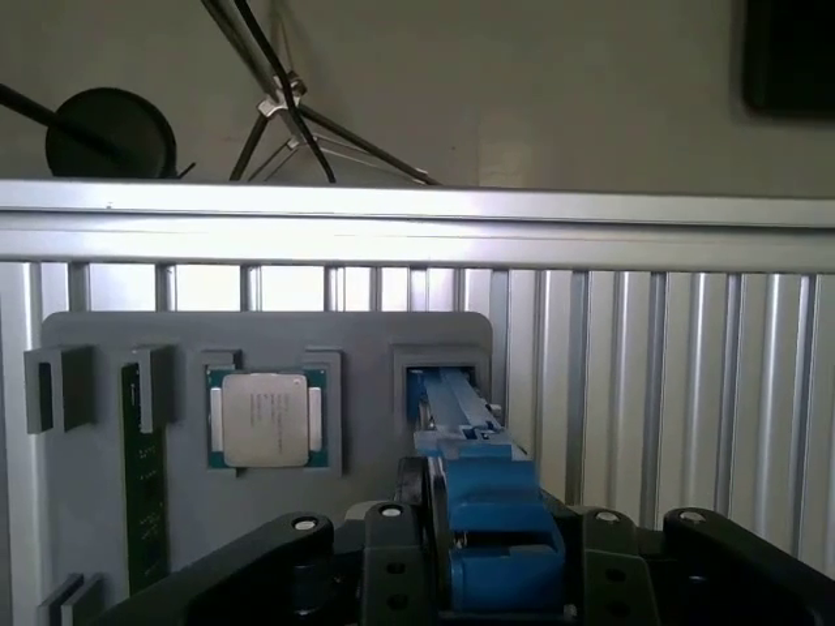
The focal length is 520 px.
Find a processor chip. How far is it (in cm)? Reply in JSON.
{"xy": [265, 427], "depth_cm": 22.8}
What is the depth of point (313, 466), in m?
0.231
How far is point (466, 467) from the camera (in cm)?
11.9
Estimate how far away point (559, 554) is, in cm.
9.9
